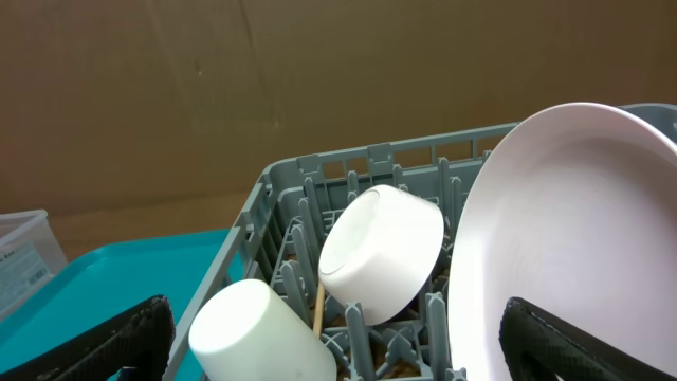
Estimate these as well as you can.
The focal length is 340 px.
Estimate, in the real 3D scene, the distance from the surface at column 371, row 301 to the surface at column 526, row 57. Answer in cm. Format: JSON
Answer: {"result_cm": 47.0}
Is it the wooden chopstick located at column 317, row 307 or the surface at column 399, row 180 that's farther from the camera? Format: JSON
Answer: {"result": "surface at column 399, row 180"}
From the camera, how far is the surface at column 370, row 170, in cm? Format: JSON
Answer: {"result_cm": 45.5}
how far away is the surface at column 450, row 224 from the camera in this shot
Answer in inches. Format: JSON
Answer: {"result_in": 16.4}
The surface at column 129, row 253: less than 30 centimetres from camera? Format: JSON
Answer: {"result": false}
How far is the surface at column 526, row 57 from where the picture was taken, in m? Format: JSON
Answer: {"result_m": 0.519}
